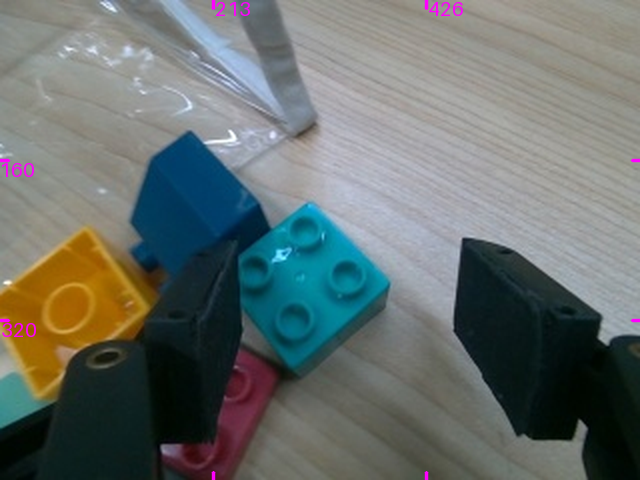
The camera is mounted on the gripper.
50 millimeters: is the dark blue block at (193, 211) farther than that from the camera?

yep

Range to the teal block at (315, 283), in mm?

105 millimeters

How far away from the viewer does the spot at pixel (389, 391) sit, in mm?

113 millimeters

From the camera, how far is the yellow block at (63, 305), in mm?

108 millimeters

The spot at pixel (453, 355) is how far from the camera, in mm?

115 millimeters

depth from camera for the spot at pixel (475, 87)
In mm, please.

150 millimeters

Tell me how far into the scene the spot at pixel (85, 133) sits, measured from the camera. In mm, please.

155 millimeters

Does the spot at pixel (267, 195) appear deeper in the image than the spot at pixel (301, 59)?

nope

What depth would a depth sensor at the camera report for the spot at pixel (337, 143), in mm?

145 millimeters

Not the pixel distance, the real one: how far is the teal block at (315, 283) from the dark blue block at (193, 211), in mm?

34 millimeters

